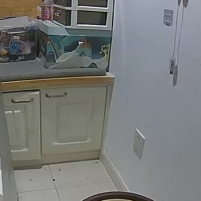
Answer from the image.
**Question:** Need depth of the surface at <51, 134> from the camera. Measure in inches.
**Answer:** 57.8 inches

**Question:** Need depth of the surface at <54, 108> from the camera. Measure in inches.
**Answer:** 55.7 inches

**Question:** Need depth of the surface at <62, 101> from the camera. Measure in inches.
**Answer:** 55.7 inches

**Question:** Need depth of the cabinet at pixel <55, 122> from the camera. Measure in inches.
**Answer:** 57.2 inches

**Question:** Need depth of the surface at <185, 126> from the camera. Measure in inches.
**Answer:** 35.9 inches

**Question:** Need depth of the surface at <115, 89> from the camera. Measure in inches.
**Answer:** 56.6 inches

